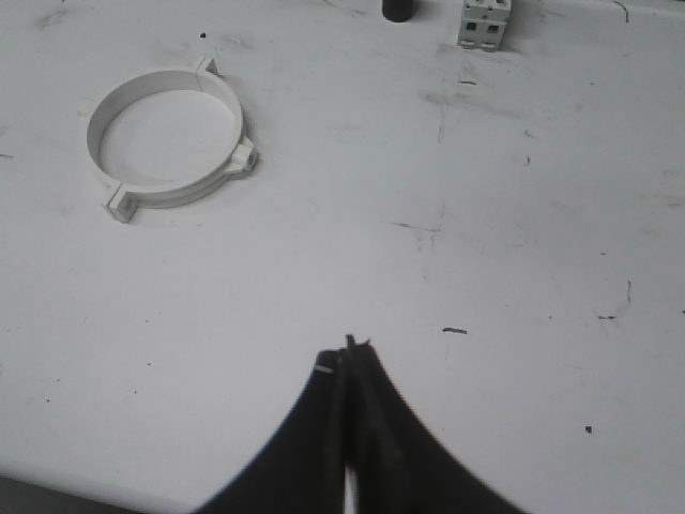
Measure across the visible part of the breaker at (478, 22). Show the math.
Real span ≈ 3.5 cm
Edges: (462, 20), (505, 26)
Span in the image = √((505 − 462)² + (26 − 20)²) = 43 px
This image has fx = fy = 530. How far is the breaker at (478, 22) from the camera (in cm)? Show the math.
Depth = focal length × real span / span in the image = 530 × 3.5 / 43 = 43.1 cm
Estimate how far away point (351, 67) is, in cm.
45.1
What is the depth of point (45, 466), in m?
0.308
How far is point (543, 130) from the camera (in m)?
0.416
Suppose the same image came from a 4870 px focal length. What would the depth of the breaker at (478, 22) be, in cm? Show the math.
Depth = focal length × real span / span in the image = 4870 × 3.5 / 43 = 396.4 cm
